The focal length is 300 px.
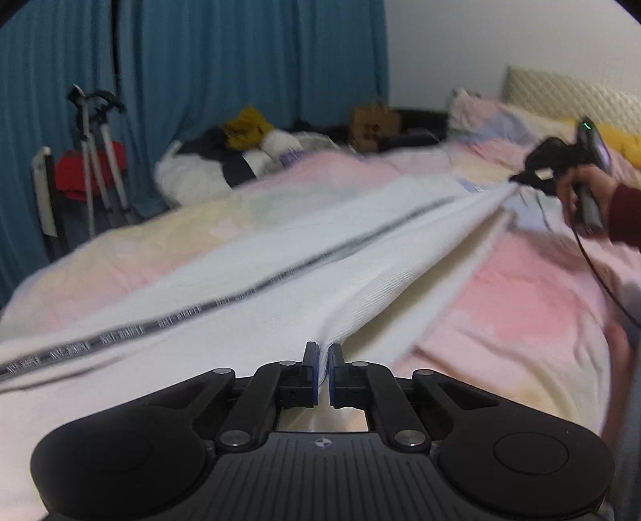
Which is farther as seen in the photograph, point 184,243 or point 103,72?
point 103,72

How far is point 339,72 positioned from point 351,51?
19.4cm

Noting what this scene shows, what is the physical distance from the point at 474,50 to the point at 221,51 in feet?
4.691

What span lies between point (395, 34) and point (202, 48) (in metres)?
1.284

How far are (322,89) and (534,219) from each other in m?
1.589

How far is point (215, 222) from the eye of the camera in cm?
57.6

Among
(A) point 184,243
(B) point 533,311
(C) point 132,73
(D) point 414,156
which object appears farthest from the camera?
(C) point 132,73

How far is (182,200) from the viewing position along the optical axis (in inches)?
41.66

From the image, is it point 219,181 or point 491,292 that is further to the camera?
point 219,181

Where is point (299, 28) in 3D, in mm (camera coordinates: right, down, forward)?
(-133, -1513, 1337)

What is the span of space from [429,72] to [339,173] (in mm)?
1512

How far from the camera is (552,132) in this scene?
78.3 cm

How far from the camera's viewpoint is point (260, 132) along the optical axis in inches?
47.06

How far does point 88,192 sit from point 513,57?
2.234 meters

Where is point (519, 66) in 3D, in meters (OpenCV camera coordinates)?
(1.047, -1.133, 1.027)

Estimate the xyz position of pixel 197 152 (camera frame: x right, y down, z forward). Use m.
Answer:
(-0.594, -0.613, 1.257)

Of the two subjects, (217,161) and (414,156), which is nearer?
(414,156)

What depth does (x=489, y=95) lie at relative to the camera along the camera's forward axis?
1276mm

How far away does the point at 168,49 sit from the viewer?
107.8 cm

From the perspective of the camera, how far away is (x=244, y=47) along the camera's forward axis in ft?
4.203

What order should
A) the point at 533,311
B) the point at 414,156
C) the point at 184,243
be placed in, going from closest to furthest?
the point at 533,311 < the point at 184,243 < the point at 414,156

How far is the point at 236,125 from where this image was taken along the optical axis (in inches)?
48.49

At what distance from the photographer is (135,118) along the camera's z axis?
1179 millimetres
